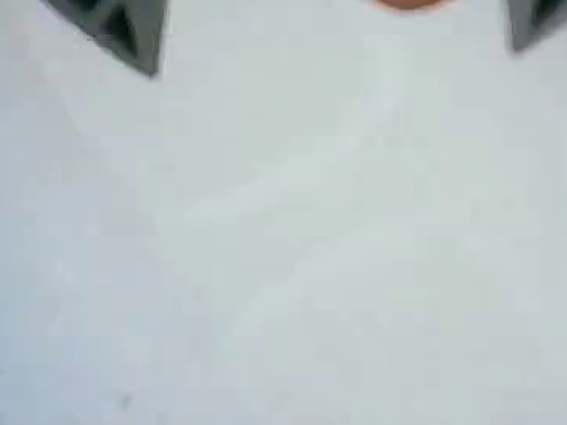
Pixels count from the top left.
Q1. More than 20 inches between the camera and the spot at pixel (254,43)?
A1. nope

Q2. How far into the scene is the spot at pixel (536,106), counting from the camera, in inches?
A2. about 10.5 inches

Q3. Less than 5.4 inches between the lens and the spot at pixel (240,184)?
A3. nope

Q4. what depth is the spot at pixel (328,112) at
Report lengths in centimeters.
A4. about 24.1 centimeters

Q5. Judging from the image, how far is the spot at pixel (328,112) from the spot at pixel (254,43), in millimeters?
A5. about 34 millimeters

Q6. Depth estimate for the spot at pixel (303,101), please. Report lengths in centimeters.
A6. about 23.9 centimeters

